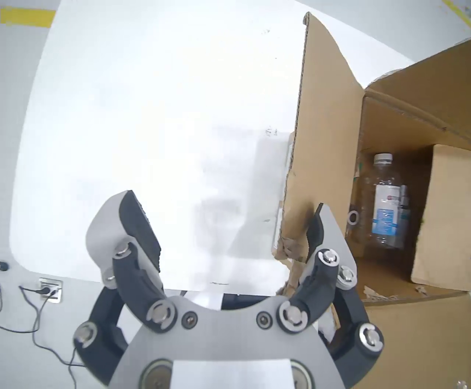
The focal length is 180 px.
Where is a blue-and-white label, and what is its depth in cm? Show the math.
Location: (386, 197)
Opposite edges: (384, 234), (388, 185)
Size in the image = √((388 − 384)² + (234 − 185)²) = 49 px
True size ≈ 8.4 cm
Depth = focal length × true size ÷ size in the image = 180 × 8.4 ÷ 49 = 30.9 cm
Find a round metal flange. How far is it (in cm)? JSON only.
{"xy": [156, 376], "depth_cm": 4.5}
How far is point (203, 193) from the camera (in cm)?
31.1
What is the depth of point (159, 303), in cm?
5.8
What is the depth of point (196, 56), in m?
0.290
